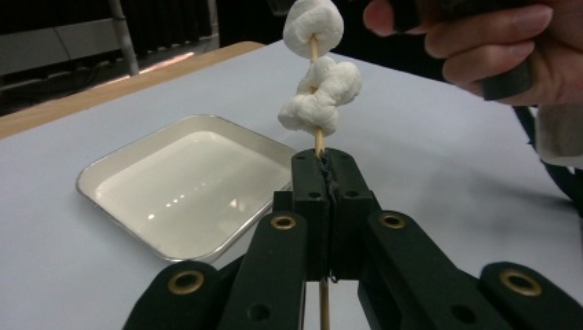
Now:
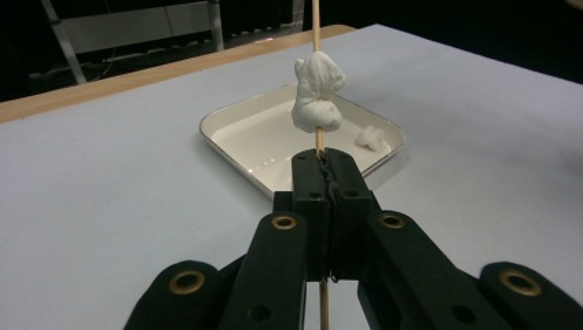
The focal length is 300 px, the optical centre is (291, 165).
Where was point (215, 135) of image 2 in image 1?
[98, 189]
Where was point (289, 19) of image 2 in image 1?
[208, 32]
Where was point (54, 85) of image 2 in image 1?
out of view
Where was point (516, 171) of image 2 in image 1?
[411, 181]
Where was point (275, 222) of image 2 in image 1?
on the gripper
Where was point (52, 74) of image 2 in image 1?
out of view
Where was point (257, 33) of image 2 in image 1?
[176, 48]
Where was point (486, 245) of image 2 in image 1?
hidden
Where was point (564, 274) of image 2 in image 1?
hidden
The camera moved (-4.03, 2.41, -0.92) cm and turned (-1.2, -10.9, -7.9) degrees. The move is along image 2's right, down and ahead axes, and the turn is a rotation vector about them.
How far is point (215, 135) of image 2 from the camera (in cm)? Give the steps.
In image 1: (98, 189)
Lens distortion: small
With the camera's turn undone = (98, 189) rotated by (1.2, 10.9, 7.9) degrees = (170, 160)
Parallax in x = 170 − 215 = -45 px
Pixels from centre = 170 − 291 = -121 px
Depth = (focal length × move right − pixels from centre × move ahead) / parallax = (300 × (-4.03) − (-121) × (-0.92)) / (-45) = (-1209 − 111.32) / (-45) = -1320.32 / (-45) = 29.3 cm
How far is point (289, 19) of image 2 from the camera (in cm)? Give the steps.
In image 1: (208, 32)
Lens distortion: small
With the camera's turn undone = (208, 32) rotated by (1.2, 10.9, 7.9) degrees = (285, 22)
Parallax in x = 285 − 289 = -4 px, too small to triangulate
Depth by eye ≈ 252.8 cm
